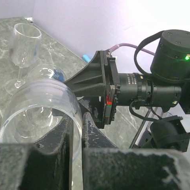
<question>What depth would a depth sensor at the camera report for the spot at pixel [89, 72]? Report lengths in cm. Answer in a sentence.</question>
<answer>Measured from the camera, the spot at pixel [89, 72] is 26.8 cm away.</answer>
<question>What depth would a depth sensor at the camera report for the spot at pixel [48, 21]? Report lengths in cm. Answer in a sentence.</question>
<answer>The camera sees the spot at pixel [48, 21] at a depth of 79.5 cm.</answer>
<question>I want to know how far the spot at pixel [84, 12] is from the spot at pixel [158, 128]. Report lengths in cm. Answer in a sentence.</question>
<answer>Between the spot at pixel [84, 12] and the spot at pixel [158, 128], the distance is 53.8 cm.</answer>
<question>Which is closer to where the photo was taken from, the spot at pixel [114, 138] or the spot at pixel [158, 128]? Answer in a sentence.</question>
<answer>Looking at the spot at pixel [114, 138] and the spot at pixel [158, 128], what sits nearer the lens is the spot at pixel [158, 128].</answer>
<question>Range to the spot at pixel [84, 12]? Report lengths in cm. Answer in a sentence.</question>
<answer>The camera sees the spot at pixel [84, 12] at a depth of 69.1 cm.</answer>
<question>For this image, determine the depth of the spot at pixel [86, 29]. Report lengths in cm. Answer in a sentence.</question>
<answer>The estimated depth of the spot at pixel [86, 29] from the camera is 71.9 cm.</answer>
